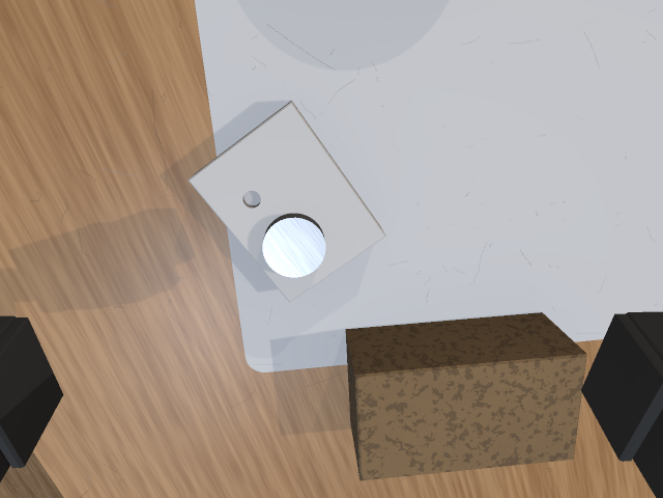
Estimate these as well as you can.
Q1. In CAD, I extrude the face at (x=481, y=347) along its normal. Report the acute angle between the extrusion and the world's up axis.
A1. 90°

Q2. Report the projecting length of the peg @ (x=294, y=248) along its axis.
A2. 0.7 centimetres

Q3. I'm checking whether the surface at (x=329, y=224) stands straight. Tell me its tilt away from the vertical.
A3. 90°

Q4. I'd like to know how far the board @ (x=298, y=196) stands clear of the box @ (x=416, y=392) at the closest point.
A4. 3.1 centimetres

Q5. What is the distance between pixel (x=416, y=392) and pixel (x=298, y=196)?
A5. 8.7 centimetres

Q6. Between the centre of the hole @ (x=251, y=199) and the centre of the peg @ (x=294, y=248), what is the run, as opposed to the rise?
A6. 2.3 centimetres

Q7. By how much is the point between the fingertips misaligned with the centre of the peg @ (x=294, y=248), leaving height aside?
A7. 1.1 centimetres

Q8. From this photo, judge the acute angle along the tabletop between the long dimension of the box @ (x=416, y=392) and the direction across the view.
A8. 3°

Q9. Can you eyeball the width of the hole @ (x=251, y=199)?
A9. 0.7 centimetres

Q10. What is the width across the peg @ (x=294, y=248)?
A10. 2.4 centimetres

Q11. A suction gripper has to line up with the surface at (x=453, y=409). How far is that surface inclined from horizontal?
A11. 0°

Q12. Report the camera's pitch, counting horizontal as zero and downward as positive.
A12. 71°

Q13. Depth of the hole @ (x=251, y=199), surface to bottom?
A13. 0.4 centimetres

